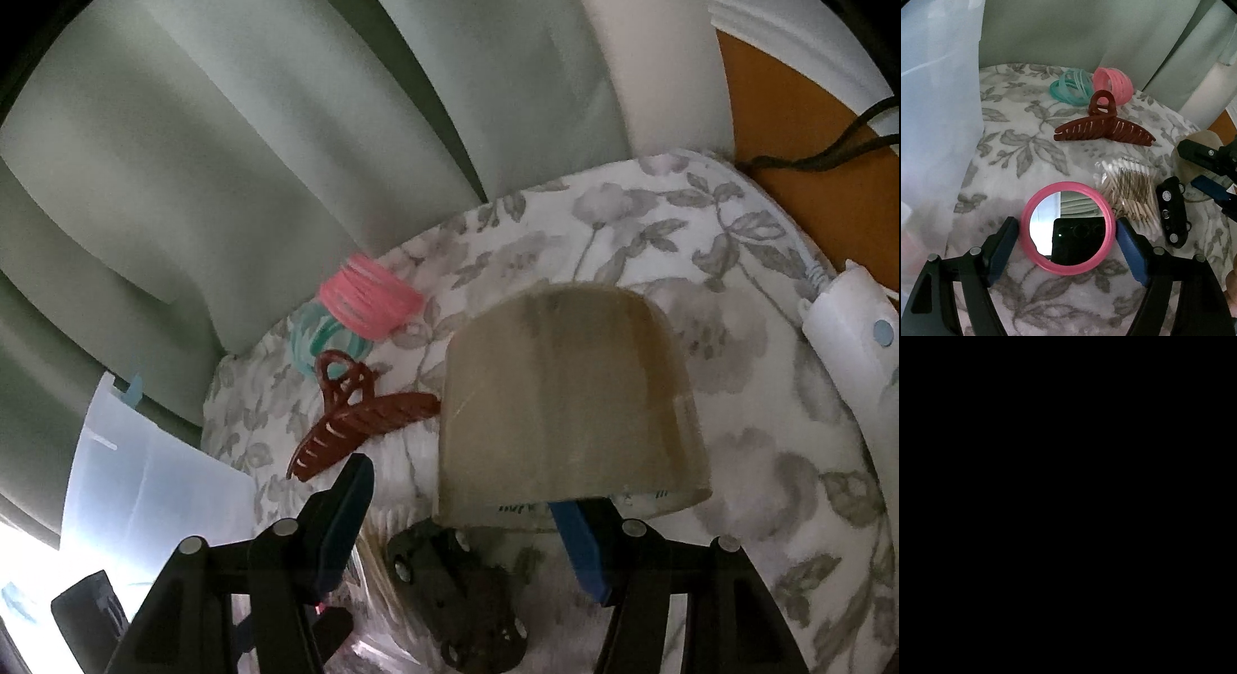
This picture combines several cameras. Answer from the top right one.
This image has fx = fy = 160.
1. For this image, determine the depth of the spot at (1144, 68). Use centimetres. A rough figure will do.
23 centimetres
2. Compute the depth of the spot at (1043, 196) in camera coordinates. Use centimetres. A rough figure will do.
11 centimetres
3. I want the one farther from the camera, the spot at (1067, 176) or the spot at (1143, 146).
The spot at (1143, 146)
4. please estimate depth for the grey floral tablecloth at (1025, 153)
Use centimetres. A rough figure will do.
15 centimetres
